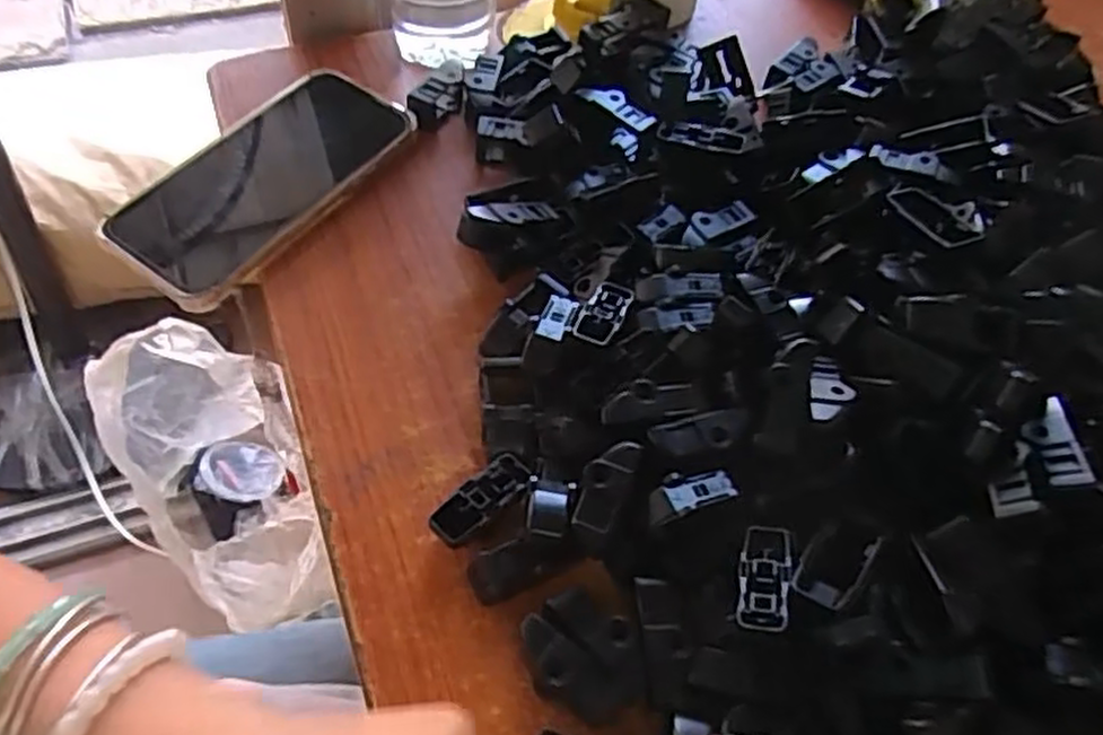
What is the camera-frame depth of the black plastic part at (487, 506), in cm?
34.6
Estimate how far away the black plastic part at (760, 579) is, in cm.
31.7
